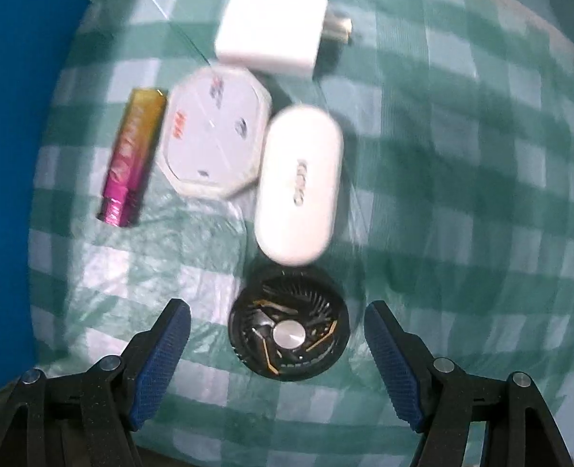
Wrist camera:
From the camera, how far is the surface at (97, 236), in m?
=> Approx. 0.155 m.
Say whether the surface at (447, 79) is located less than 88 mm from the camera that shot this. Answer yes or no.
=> No.
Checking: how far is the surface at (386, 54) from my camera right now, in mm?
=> Approx. 144 mm.
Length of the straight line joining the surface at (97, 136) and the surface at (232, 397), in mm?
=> Approx. 185 mm.
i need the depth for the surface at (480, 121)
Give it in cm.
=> Approx. 14.6 cm.
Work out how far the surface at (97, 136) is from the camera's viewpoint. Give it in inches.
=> Approx. 5.9 in.
